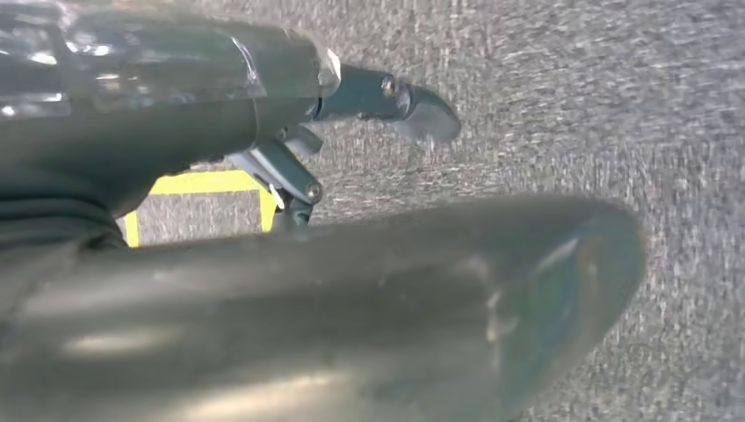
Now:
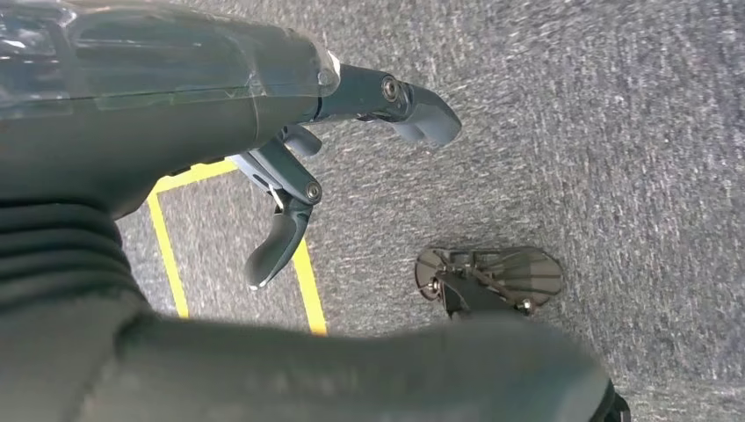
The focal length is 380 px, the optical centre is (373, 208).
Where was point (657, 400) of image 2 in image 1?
out of view
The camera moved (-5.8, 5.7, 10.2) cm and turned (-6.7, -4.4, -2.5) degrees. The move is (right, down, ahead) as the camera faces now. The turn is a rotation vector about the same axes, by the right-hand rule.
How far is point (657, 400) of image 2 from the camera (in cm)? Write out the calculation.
Match in image 1: out of view, so can't triangulate
Depth ≈ 53.7 cm
